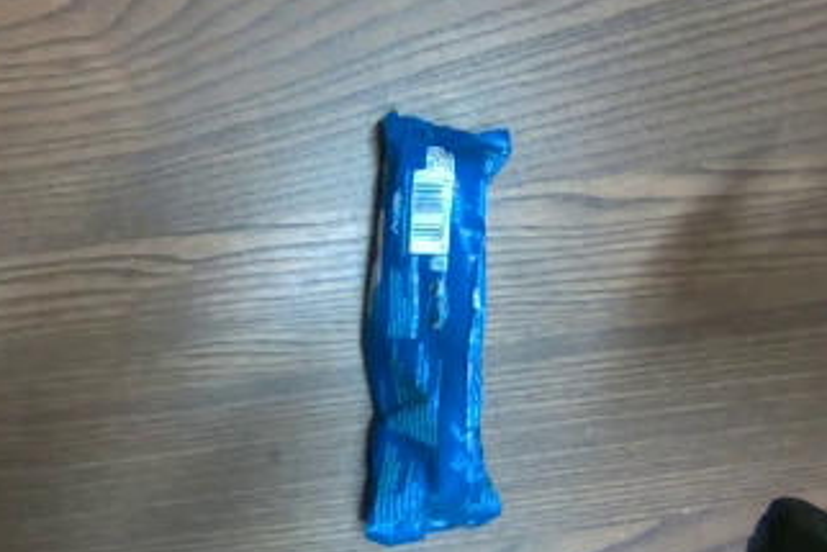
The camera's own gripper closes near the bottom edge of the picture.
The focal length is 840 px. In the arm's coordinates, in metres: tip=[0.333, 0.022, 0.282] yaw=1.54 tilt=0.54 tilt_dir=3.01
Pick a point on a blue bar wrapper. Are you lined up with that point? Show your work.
Blue bar wrapper: pixel (430, 491)
Spot straight below the gripper: (257, 373)
Offset right in the image ~ 0.077 m
Offset up in the image ~ -0.050 m
Image right, in the arm's axes = (cos(yaw), sin(yaw)) = (cos(1.54), sin(1.54)) = (0.031, 1.000)
Image up, in the arm's axes = (-sin(yaw), cos(yaw)) = (-1.000, 0.031)
Move = offset right * image right + offset up * image up = 0.077 * (0.031, 1.000) + (-0.050) * (-1.000, 0.031) = (0.052, 0.075) m
Goal = tip + move = (0.333, 0.022) + (0.052, 0.075) = (0.385, 0.097) m
Distance to move = sqrt(0.052**2 + 0.075**2) = 0.091 m
Lined up (within 0.02 m)? 0.091 >= 0.02, so no
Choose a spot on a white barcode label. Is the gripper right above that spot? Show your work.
White barcode label: pixel (430, 181)
Spot straight below the gripper: (257, 373)
Offset right in the image ~ 0.074 m
Offset up in the image ~ 0.087 m
Image right, in the arm's axes = (cos(yaw), sin(yaw)) = (cos(1.54), sin(1.54)) = (0.031, 1.000)
Image up, in the arm's axes = (-sin(yaw), cos(yaw)) = (-1.000, 0.031)
Move = offset right * image right + offset up * image up = 0.074 * (0.031, 1.000) + 0.087 * (-1.000, 0.031) = (-0.085, 0.077) m
Goal = tip + move = (0.333, 0.022) + (-0.085, 0.077) = (0.248, 0.099) m
Distance to move = sqrt((-0.085)**2 + 0.077**2) = 0.115 m
Lined up (within 0.02 m)? 0.115 >= 0.02, so no
